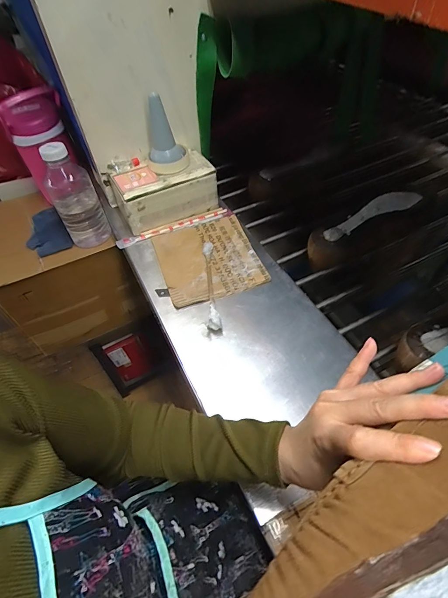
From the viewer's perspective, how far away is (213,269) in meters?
0.60

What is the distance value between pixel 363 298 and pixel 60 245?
2.539ft

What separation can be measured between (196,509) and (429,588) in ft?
0.87

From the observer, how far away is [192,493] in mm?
398

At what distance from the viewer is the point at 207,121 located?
0.75 metres

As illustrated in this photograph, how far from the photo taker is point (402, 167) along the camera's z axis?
88.2 cm

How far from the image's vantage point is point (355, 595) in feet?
0.54

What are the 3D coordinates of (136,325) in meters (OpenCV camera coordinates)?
(-0.276, 0.082, 1.056)

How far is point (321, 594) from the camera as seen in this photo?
0.16 meters

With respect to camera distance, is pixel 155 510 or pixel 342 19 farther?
pixel 342 19

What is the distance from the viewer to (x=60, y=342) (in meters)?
0.93

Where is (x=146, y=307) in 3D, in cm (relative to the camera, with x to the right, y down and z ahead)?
(-23.3, 2.4, 100.2)

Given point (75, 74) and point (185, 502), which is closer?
point (185, 502)

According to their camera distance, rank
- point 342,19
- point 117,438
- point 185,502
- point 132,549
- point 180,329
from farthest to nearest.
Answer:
point 342,19, point 180,329, point 185,502, point 117,438, point 132,549

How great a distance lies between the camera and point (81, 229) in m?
0.78

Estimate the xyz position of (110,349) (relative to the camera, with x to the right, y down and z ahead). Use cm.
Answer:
(-37.9, 16.7, 112.4)

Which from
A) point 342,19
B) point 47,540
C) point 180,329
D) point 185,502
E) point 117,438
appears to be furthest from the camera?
point 342,19

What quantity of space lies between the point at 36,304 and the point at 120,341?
1.132 feet

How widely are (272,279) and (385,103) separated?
34.16 inches

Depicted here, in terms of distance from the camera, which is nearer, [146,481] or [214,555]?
[214,555]

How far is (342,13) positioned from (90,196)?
629 mm

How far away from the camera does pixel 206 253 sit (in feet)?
2.03

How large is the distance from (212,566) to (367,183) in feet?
2.75
